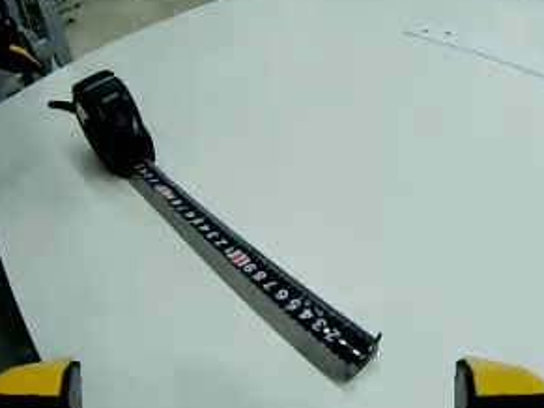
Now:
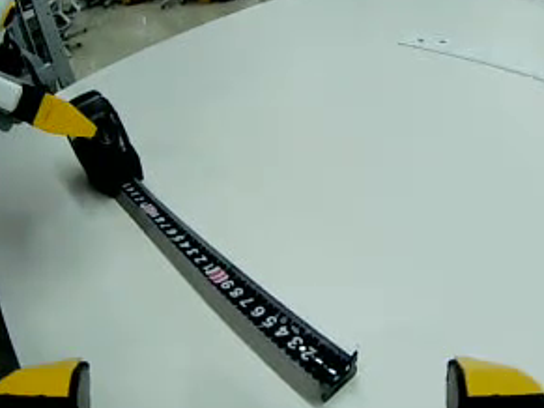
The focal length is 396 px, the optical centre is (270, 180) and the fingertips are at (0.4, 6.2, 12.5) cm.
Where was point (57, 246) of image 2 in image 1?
[67, 226]
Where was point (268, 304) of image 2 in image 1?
[291, 287]
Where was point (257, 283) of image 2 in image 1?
[279, 267]
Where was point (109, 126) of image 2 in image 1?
[123, 107]
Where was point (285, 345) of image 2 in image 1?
[309, 327]
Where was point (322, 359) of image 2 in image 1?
[346, 341]
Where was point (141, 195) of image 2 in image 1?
[155, 177]
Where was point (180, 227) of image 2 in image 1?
[198, 210]
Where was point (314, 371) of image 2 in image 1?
[339, 351]
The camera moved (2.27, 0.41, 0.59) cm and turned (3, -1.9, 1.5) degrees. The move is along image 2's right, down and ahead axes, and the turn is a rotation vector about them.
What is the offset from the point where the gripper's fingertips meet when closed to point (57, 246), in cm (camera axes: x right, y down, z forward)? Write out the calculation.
Same point in image 1: (67, 226)
Lens distortion: too large to triangulate
Estimated depth ≈ 30.1 cm
Right of the camera ≈ -18.3 cm
Down from the camera ≈ 5.6 cm
Offset = (right, down, depth) - fingertips = (-18.3, 5.6, 30.1) - (0.4, 6.2, 12.5) = (-18.7, -0.6, 17.6) cm
Between the fingers? no
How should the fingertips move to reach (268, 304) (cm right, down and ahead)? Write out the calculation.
Same point in image 1: (291, 287)
Lens distortion: small
With the camera's turn undone = (291, 287) rotated by (-3, 1.9, -1.5) degrees = (308, 309)
Parallax in x = 308 - 268 = 40 px
Pixels from centre = 308 - 270 = 38 px
Depth = (focal length × move right - pixels from centre × move ahead) / parallax = (396 × 2.27 - 38 × 0.59) / 40 = (898.92 - 22.42) / 40 = 876.5 / 40 = 21.9 cm
Right of the camera ≈ -0.1 cm
Down from the camera ≈ 7.1 cm
Offset = (right, down, depth) - fingertips = (-0.1, 7.1, 21.9) - (0.4, 6.2, 12.5) = (-0.5, 0.9, 9.4) cm
Between the fingers? no
